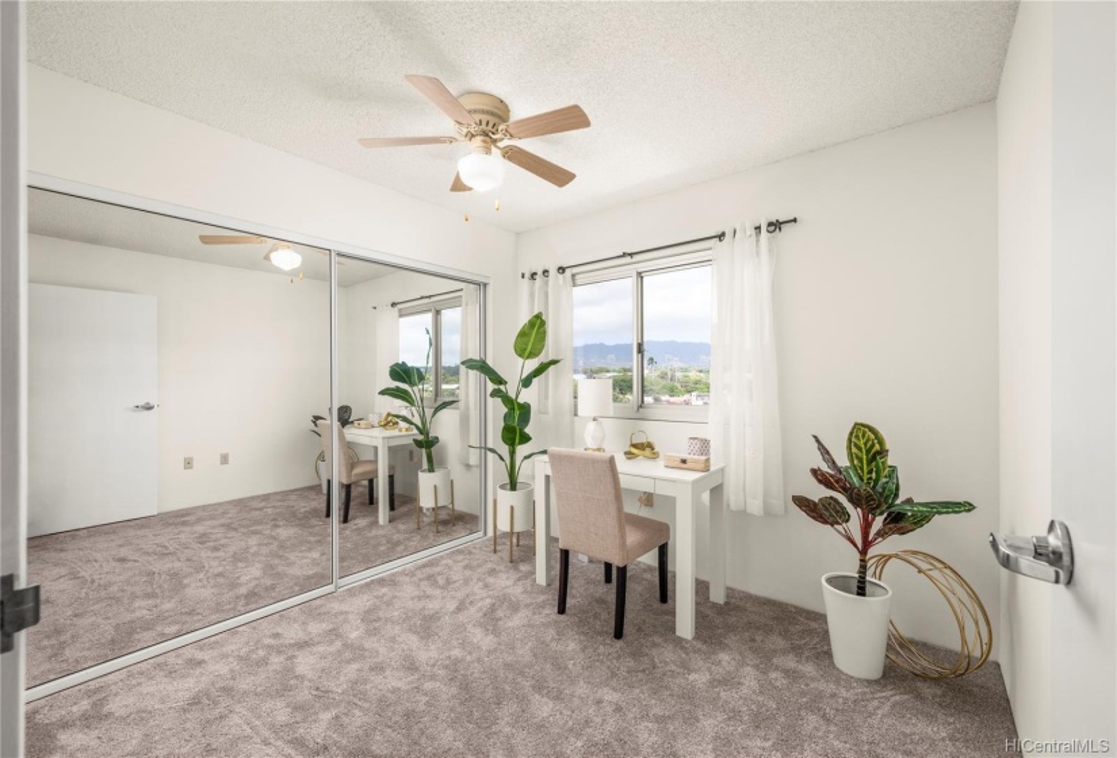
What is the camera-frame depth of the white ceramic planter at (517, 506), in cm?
346.5
